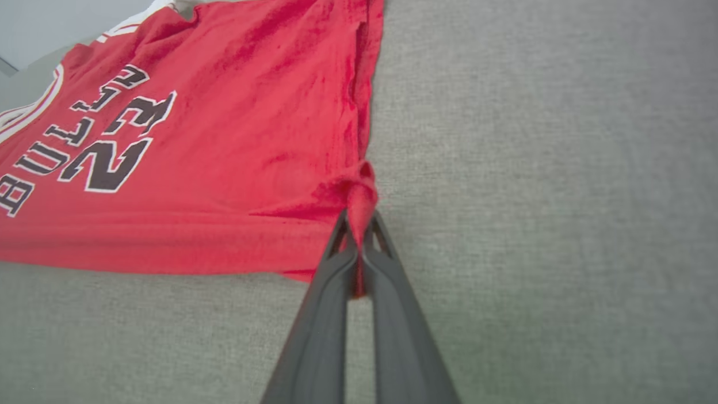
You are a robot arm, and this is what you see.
shallower of the spot at (118,79) and the spot at (465,309)	the spot at (465,309)
depth to the spot at (532,101)	15.3 cm
the spot at (214,211) depth (from camera)	15.5 cm
camera range gap the spot at (418,50) over the spot at (539,191)	5.7 cm
distance the spot at (418,50) to the spot at (532,101)	8.1 cm
direct distance the spot at (214,211)–the spot at (539,191)	16.7 cm
the spot at (553,193) depth	13.1 cm
the spot at (118,79) to the spot at (553,193) straight line	34.7 cm
